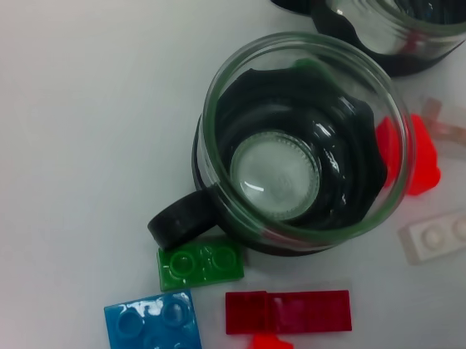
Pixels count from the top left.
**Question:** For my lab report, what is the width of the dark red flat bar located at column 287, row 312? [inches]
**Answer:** 0.6 inches

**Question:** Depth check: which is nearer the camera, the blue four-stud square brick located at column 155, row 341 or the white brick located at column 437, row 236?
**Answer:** the blue four-stud square brick

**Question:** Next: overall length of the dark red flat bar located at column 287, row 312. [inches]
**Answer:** 1.9 inches

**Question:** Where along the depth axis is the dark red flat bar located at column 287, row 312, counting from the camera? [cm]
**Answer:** 19.5 centimeters

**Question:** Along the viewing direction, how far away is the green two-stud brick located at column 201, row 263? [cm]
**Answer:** 19.4 centimeters

